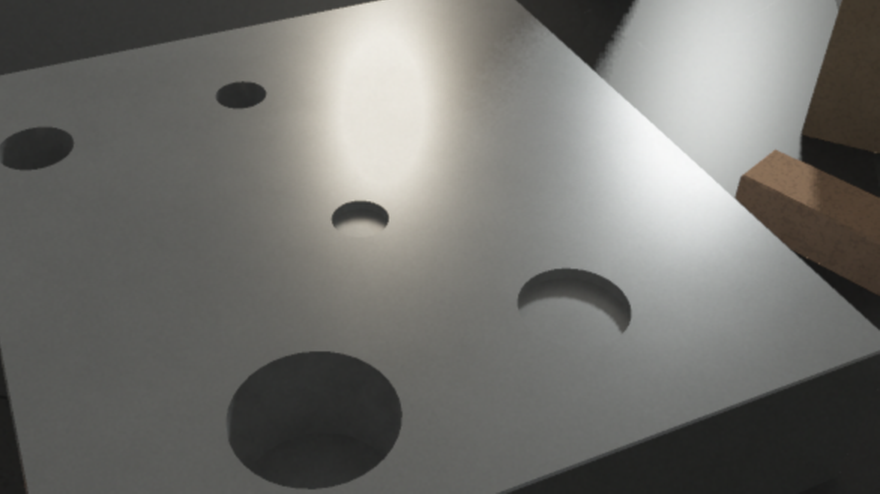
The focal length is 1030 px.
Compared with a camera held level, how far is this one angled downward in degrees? 41
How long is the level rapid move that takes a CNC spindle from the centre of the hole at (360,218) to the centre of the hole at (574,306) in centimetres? 6
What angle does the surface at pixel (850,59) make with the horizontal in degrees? 90
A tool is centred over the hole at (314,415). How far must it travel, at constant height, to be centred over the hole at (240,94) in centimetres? 13
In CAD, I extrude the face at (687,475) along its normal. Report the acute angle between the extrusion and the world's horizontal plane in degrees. 0
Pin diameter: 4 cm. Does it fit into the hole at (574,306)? No
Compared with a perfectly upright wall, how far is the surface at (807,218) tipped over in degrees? 1
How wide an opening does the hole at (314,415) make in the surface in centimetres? 4
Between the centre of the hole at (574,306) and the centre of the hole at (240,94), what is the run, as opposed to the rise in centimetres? 13
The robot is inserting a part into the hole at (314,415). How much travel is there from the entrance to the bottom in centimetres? 3
